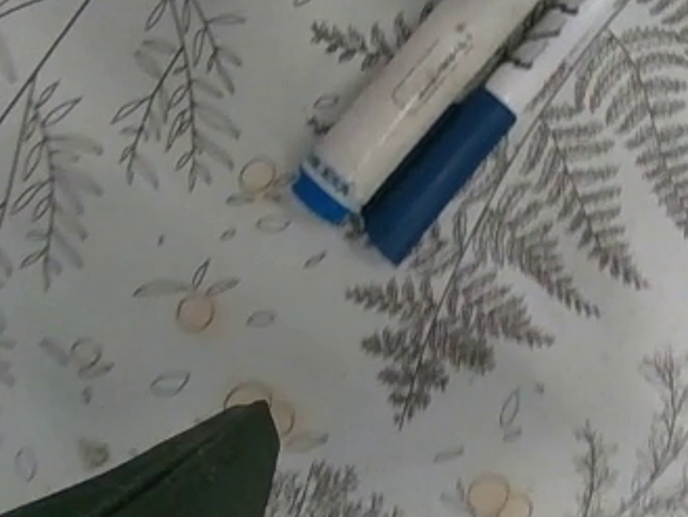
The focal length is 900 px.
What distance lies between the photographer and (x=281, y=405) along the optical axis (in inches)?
8.43

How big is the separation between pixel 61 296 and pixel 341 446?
71 mm

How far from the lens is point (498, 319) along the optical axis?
0.205 meters

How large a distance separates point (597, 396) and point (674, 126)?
0.065 m

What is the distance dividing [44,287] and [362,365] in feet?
0.236

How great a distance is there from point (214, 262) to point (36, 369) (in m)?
0.047

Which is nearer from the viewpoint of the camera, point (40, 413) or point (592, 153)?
point (592, 153)

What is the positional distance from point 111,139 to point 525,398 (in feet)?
0.355

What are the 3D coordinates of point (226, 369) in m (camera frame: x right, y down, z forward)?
(-0.025, 0.026, 0.215)

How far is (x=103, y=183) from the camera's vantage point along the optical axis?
0.213 m

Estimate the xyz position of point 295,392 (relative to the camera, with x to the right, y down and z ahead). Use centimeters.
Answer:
(-1.0, 3.1, 21.3)

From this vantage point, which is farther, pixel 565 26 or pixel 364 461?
pixel 364 461

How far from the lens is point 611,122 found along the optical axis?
19.7 cm

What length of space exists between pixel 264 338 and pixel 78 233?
0.046m

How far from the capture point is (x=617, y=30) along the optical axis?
0.637 feet

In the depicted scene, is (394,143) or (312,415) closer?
(394,143)

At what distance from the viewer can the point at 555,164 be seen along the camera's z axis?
0.655 feet

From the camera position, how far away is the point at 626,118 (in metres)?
0.196

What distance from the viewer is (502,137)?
0.194m

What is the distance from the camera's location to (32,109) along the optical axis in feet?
0.698

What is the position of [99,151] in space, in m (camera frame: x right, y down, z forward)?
(-0.051, -0.023, 0.212)
